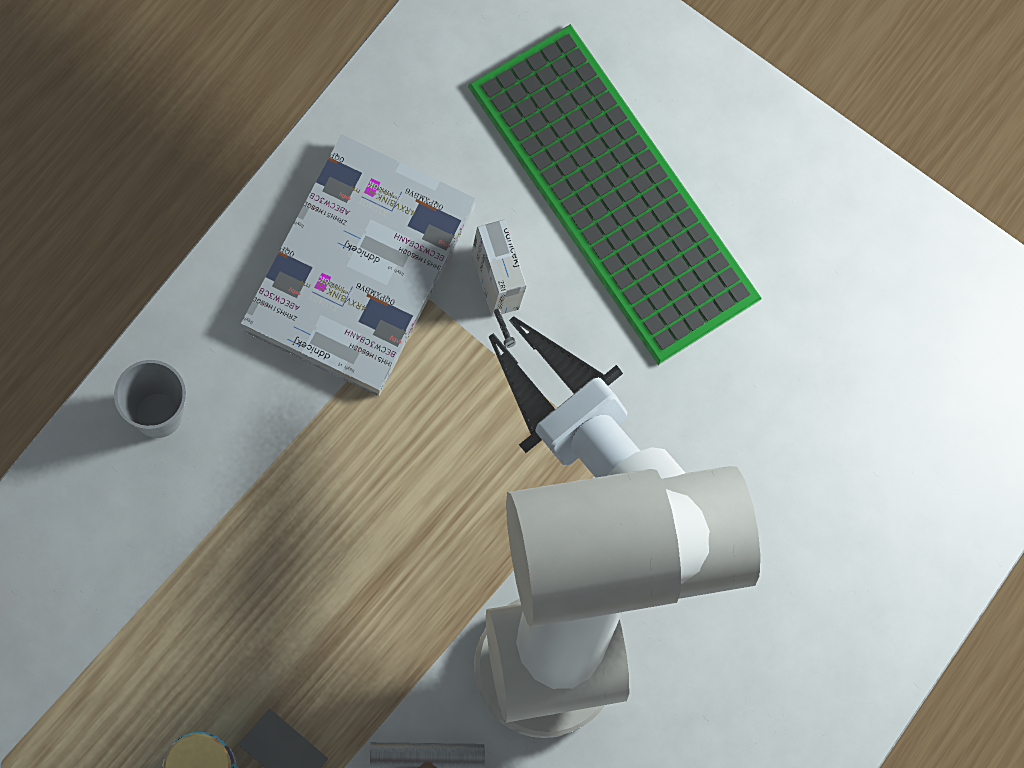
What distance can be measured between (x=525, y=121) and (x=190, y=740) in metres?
0.726

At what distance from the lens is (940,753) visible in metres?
2.773

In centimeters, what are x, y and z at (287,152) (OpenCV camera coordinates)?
(-23.4, -24.1, 207.7)

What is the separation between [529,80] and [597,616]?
2.385ft

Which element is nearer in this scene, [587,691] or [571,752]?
[587,691]

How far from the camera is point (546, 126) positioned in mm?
2093

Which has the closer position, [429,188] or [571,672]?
[571,672]

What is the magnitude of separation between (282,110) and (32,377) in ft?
1.732

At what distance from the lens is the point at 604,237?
2.070 metres

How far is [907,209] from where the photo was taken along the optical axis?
6.957 feet

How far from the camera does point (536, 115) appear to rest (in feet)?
6.862

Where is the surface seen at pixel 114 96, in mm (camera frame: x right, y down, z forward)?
(-576, -417, 2893)

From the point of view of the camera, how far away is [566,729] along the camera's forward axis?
6.330ft

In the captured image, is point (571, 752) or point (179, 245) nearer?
point (571, 752)

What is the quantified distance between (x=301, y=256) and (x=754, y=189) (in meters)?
0.484

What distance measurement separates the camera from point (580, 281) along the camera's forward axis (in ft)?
6.796

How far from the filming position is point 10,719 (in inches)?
75.62
